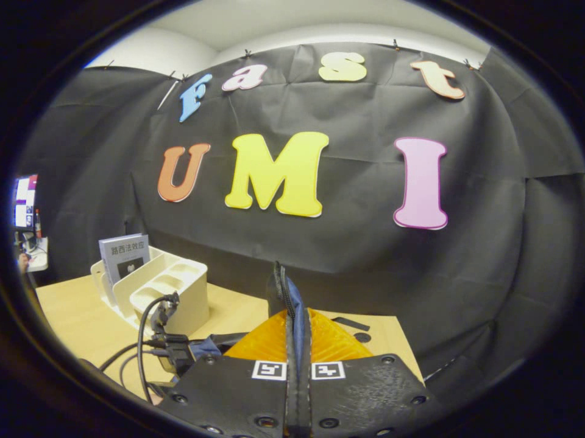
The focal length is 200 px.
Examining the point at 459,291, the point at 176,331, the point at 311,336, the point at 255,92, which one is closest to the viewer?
the point at 311,336

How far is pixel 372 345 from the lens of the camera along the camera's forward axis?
422 mm

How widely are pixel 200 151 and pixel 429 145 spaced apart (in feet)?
2.751

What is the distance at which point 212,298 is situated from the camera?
2.050 feet

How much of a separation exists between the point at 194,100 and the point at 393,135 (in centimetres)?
100.0

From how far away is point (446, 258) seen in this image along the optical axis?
1.443ft

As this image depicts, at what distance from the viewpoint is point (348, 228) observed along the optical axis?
54.4cm

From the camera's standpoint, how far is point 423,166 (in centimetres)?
44.4

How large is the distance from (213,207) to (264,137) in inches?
13.54

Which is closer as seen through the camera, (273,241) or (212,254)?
(273,241)

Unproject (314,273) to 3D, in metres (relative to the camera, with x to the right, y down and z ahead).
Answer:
(0.066, 0.184, 0.581)

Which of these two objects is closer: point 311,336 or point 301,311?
point 311,336

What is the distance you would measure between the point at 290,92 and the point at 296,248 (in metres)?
0.661

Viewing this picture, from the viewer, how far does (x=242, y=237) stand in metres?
0.665

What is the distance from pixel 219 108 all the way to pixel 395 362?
1008mm

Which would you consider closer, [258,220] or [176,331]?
[176,331]

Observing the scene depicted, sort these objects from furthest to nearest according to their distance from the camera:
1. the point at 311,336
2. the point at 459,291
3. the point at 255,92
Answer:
the point at 255,92 > the point at 459,291 > the point at 311,336

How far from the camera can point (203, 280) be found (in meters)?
0.463

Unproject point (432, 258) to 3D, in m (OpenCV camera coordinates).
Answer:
(0.400, 0.118, 0.460)

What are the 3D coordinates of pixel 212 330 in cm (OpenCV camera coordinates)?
(-22.7, 34.7, 44.6)

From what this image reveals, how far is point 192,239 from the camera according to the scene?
737 mm

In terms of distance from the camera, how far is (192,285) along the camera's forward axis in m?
0.411

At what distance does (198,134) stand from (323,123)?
0.558 metres
